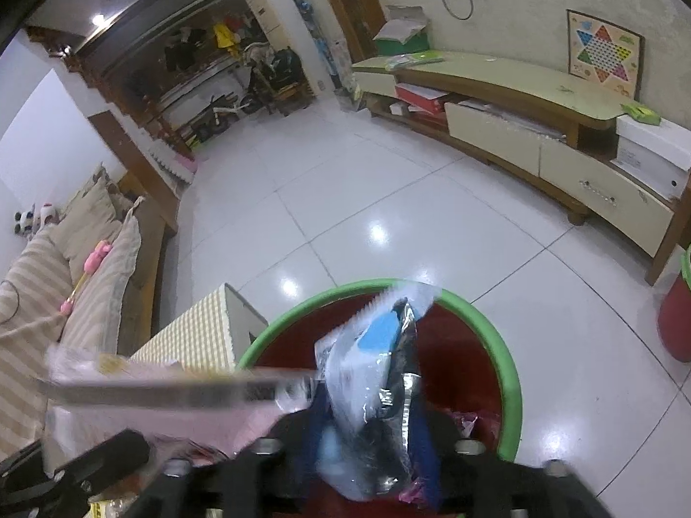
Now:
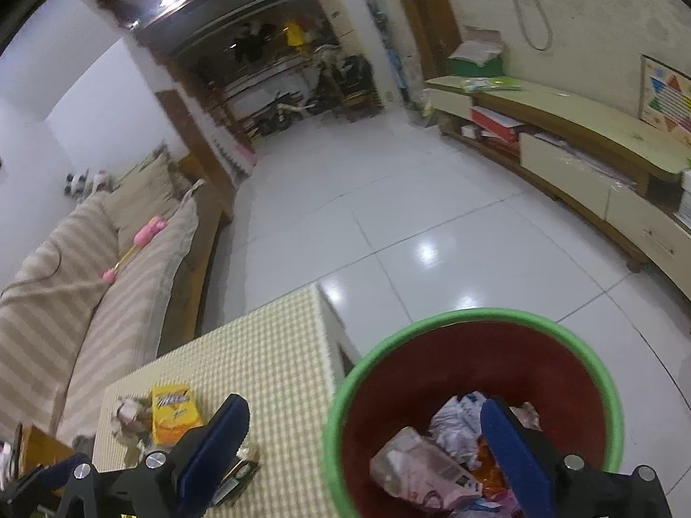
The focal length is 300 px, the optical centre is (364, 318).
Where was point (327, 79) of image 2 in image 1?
[258, 76]
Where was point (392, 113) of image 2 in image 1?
[324, 101]
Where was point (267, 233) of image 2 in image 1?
[209, 239]
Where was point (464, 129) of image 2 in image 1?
[392, 107]
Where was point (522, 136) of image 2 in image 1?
[447, 106]
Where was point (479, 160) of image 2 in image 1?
[409, 136]
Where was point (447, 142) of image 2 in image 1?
[378, 123]
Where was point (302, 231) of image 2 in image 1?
[241, 232]
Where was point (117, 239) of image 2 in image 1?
[69, 269]
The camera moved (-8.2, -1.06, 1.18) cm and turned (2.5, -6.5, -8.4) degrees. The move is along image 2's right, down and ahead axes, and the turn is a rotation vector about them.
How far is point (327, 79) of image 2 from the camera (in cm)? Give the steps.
Same point in image 1: (258, 76)
Lens distortion: too large to triangulate
Estimated depth: about 223.0 cm
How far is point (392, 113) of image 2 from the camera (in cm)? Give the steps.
Same point in image 1: (324, 101)
Lens distortion: too large to triangulate
Estimated depth: about 235.4 cm
